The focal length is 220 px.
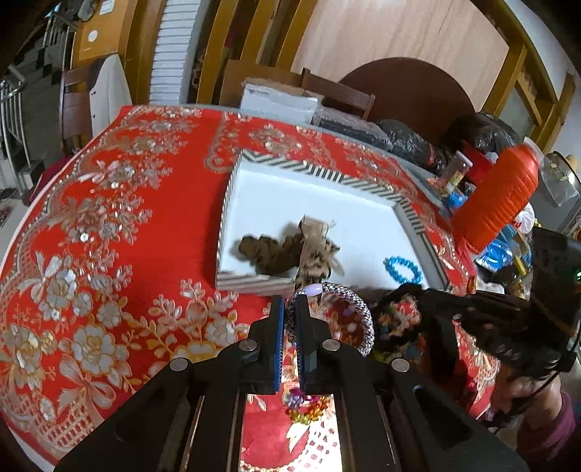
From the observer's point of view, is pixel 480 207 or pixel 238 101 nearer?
pixel 480 207

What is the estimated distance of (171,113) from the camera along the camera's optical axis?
44.3 centimetres

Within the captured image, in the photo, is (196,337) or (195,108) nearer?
(196,337)

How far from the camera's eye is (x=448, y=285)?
0.913 feet

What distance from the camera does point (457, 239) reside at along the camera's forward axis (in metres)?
0.42

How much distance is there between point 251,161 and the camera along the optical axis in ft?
1.10

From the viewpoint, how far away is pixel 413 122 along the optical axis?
1.10 metres

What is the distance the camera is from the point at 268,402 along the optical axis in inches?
6.01

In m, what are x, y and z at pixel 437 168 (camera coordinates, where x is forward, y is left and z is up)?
(0.927, -0.755, 0.390)

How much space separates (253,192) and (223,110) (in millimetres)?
409

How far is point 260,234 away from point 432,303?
0.668 ft

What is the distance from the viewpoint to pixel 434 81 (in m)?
0.86

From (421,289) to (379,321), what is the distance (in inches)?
3.31

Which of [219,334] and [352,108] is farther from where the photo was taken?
[352,108]

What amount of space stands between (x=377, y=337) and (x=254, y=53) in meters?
1.17

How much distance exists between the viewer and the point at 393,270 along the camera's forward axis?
29.8 cm

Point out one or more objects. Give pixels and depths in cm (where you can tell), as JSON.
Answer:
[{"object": "red embroidered cloth", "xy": [108, 217], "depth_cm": 21.3}, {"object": "white tray", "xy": [290, 189], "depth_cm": 35.0}, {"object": "silver beaded bracelet", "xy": [357, 309]}, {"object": "orange ribbed bottle", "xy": [498, 195]}]

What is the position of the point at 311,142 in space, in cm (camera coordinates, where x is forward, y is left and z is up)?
(53.7, -5.4, 26.3)
